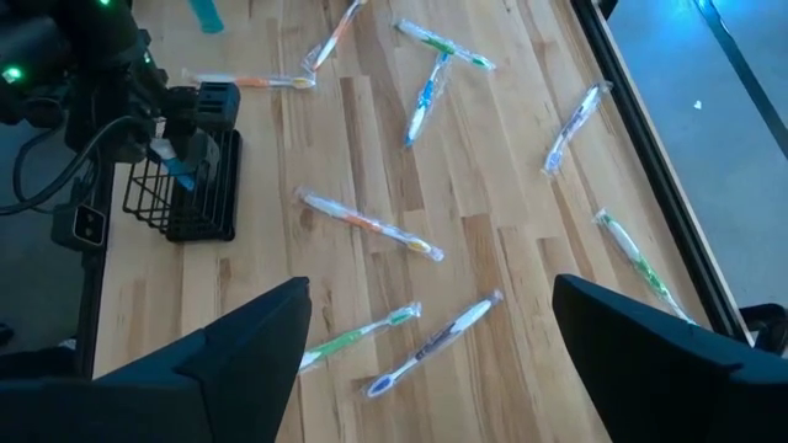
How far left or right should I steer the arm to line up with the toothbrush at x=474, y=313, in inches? About 2.9 in to the right.
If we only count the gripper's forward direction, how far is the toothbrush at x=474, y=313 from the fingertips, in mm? 308 mm.
